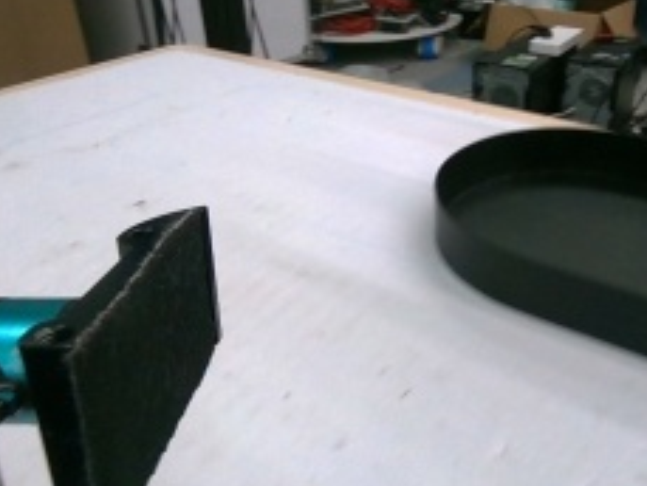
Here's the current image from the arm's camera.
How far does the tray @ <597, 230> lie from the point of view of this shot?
31.2 cm

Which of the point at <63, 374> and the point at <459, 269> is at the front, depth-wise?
The point at <63, 374>

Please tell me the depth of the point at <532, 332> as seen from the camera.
25.3 cm

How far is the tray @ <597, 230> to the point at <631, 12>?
244.0 cm

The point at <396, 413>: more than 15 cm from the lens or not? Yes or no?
Yes

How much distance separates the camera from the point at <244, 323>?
27.6 cm

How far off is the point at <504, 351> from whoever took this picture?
24.4 cm

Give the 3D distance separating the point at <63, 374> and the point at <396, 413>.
17.4 cm

